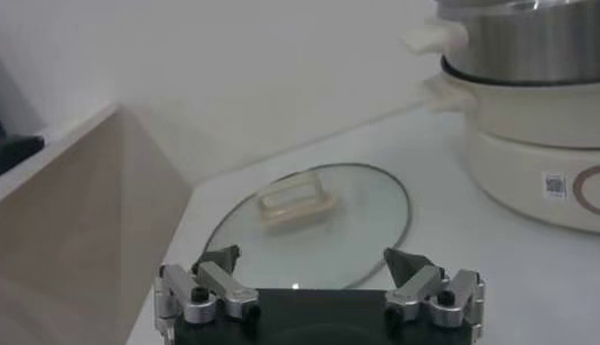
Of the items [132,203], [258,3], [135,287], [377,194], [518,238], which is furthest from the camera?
[135,287]

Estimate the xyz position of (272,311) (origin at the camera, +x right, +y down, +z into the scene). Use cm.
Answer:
(-1.1, 5.6, 15.3)

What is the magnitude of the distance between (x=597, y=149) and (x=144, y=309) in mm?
491

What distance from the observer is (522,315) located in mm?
289

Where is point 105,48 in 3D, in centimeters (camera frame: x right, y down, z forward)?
(-32.8, -20.8, 61.7)

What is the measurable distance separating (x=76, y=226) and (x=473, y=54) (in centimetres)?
79.5

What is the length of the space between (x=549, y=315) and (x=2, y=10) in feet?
2.69

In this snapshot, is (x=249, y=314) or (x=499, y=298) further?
(x=499, y=298)

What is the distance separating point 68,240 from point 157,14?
1.695 feet

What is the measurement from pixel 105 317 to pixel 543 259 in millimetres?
931

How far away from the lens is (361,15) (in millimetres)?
598

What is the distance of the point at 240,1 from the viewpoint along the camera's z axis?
587 millimetres

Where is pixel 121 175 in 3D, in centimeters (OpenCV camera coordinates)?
(-35.0, 0.6, 72.7)

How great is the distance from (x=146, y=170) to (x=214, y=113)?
0.18 m

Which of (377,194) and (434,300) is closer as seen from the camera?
(434,300)

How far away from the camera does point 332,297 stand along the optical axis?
0.534 ft

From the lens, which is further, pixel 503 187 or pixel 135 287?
pixel 135 287

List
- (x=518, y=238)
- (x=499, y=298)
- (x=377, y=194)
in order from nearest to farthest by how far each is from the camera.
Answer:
(x=499, y=298), (x=518, y=238), (x=377, y=194)

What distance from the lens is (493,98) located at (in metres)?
0.31

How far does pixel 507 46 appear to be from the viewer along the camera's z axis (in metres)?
0.28

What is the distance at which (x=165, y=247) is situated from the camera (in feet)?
2.65

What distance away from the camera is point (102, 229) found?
779 mm

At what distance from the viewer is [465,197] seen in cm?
42.3
